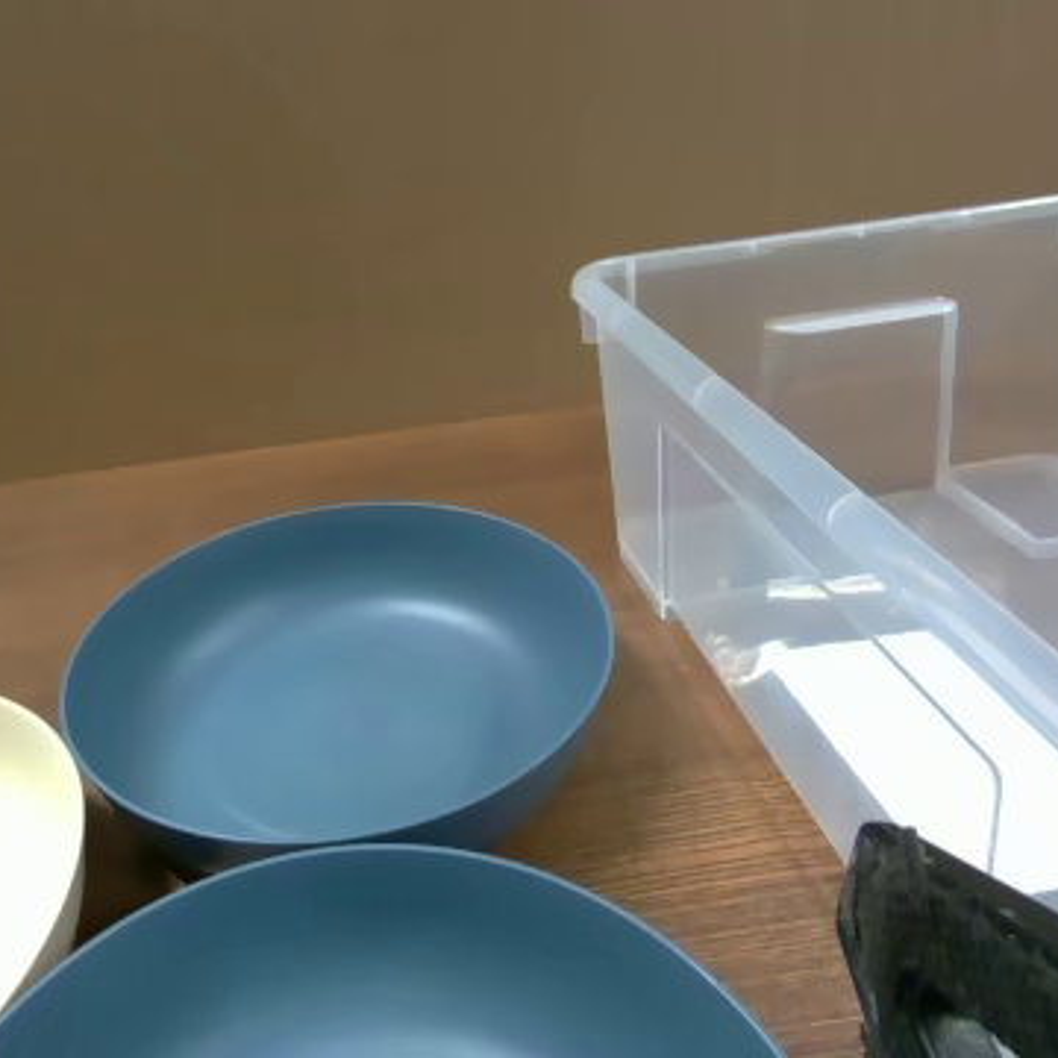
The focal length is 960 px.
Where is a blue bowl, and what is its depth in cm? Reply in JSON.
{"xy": [333, 689], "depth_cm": 39.8}
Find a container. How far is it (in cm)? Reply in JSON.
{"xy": [965, 412], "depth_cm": 45.9}
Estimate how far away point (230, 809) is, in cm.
34.7
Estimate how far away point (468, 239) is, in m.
0.561
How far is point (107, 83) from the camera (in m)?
0.502
